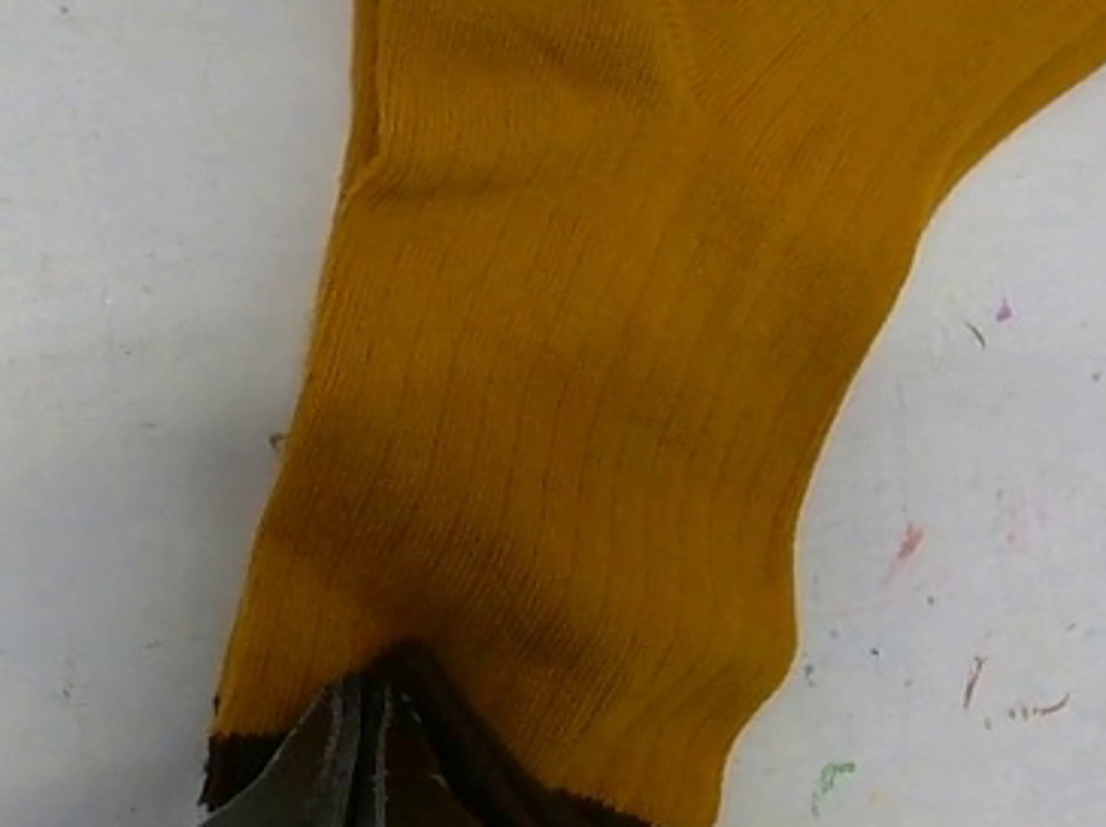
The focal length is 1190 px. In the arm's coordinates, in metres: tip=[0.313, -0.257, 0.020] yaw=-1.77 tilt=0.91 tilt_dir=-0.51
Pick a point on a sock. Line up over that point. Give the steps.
Sock: at (680, 86)
Where the gripper would land: (343, 706)
Offset right in the image ≈ 0.044 m
Offset up in the image ≈ 0.085 m
Image right, in the arm's axes = (cos(yaw), sin(yaw)) = (cos(-1.77), sin(-1.77)) = (-0.198, -0.980)
Image up, in the arm's axes = (-sin(yaw), cos(yaw)) = (0.980, -0.198)
Move = offset right * image right + offset up * image up = 0.044 * (-0.198, -0.980) + 0.085 * (0.980, -0.198) = (0.075, -0.060) m
Goal = tip + move = (0.313, -0.257) + (0.075, -0.060) = (0.388, -0.317) m
Length of the move = sqrt(0.075^2 + (-0.060)^2) = 0.096 m
Lined up before the move (within 0.02 m)? 0.096 >= 0.02, so no
